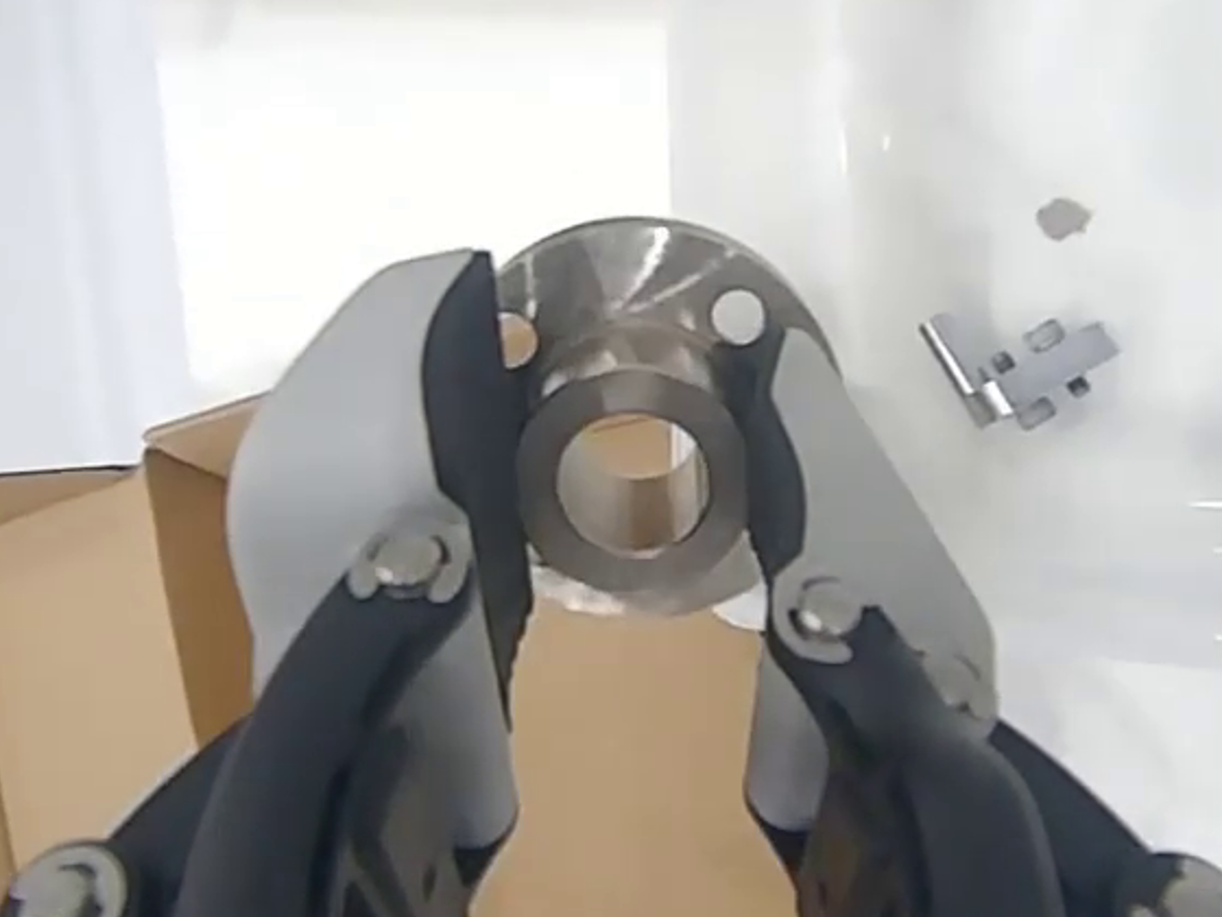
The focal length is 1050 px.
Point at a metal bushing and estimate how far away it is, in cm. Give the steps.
Pixel: (629, 313)
Edge pixels: (652, 220), (689, 609)
Span in the image = √((689 − 652)² + (609 − 220)²) = 391 px
Real span ≈ 5.2 cm
Distance from the camera = focal length × real span ÷ span in the image = 1050 × 5.2 ÷ 391 = 14.0 cm
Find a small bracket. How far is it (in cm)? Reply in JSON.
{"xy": [1046, 370], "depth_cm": 28.0}
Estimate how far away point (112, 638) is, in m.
0.409
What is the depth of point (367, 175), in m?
0.389
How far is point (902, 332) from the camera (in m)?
0.303
